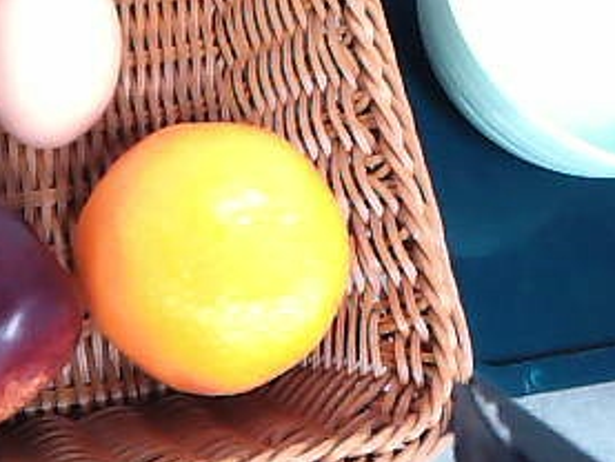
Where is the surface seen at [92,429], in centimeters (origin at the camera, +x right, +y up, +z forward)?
(-6.1, -5.6, 28.6)

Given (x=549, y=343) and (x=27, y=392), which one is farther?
(x=549, y=343)

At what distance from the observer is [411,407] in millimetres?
287

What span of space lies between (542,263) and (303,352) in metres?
0.145

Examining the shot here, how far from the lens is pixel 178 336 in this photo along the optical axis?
0.263m

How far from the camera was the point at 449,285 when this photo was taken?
0.299m

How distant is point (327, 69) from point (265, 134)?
4.5 cm

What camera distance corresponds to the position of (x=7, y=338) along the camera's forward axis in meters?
0.239

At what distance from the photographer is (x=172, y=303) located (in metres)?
0.260

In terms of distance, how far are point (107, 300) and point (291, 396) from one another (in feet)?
0.230

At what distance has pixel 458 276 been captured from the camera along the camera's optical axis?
0.376 meters

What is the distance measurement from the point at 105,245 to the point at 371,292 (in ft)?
0.278

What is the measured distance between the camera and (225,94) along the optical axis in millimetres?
346

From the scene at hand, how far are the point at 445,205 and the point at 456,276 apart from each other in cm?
2.7

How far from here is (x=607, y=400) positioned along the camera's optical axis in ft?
1.285

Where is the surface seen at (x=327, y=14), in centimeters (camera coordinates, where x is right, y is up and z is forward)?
(0.6, 6.9, 32.1)

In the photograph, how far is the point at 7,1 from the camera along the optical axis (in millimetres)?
285

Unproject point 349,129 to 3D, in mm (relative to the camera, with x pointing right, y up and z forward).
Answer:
(13, 32, 314)

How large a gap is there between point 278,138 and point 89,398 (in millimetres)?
96

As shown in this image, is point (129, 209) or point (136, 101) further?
point (136, 101)

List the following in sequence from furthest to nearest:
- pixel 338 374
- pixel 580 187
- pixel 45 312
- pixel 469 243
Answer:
pixel 580 187
pixel 469 243
pixel 338 374
pixel 45 312

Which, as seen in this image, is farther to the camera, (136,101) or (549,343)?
(549,343)

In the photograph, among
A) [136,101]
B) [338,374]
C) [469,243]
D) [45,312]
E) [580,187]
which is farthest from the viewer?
[580,187]
